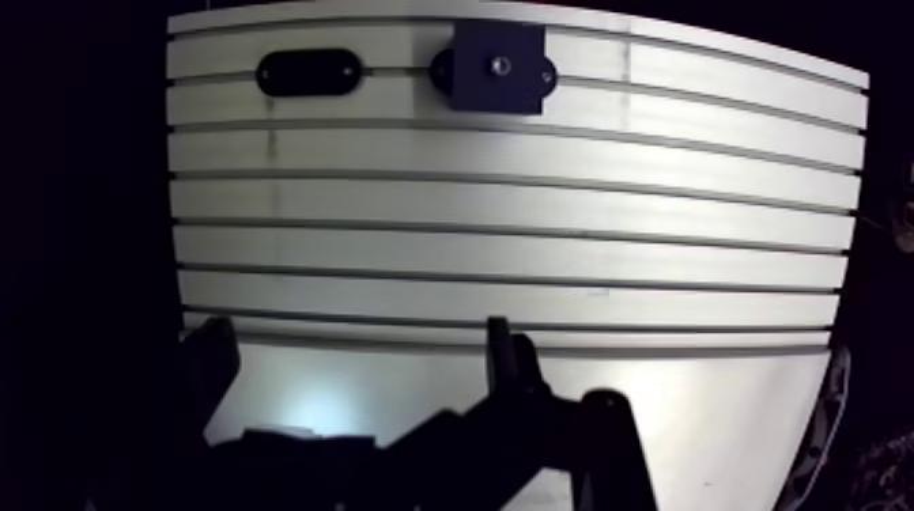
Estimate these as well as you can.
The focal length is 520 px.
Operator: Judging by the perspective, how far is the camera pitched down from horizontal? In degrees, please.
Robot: Approx. 76°
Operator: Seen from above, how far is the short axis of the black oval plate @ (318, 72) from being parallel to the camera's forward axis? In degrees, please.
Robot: Approx. 4°
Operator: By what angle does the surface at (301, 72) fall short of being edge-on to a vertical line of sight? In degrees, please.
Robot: Approx. 81°
